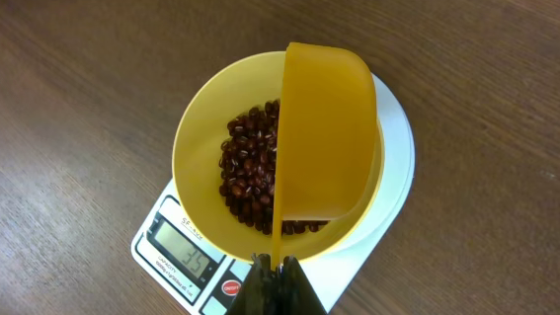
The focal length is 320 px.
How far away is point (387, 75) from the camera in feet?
0.846

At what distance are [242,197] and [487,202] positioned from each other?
17.2cm

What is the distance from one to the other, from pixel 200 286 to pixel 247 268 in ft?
0.134

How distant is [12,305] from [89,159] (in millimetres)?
148

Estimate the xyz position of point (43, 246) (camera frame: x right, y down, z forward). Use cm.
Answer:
(-21.9, 8.3, 29.6)

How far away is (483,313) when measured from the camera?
0.697 feet

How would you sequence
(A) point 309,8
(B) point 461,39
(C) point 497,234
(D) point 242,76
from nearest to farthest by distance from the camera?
(D) point 242,76 → (C) point 497,234 → (B) point 461,39 → (A) point 309,8

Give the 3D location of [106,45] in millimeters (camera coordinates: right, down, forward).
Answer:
(-178, -115, 326)

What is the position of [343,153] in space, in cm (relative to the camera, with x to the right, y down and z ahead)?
(2.0, -0.1, 10.3)

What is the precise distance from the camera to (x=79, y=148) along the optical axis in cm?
30.8

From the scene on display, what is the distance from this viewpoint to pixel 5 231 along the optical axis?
30.9 centimetres

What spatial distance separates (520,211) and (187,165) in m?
0.227

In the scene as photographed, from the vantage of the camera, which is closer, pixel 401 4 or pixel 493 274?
pixel 493 274

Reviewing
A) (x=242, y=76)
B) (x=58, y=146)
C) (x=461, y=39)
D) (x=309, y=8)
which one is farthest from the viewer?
(x=58, y=146)

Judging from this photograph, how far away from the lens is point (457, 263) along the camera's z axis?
0.727ft

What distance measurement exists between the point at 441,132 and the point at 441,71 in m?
0.050

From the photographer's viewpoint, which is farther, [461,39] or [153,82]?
[153,82]

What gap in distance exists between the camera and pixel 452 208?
229 millimetres

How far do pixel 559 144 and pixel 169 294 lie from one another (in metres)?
0.314

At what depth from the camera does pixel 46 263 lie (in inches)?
11.50

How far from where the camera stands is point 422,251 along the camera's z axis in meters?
0.228

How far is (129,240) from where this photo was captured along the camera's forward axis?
27.8 cm
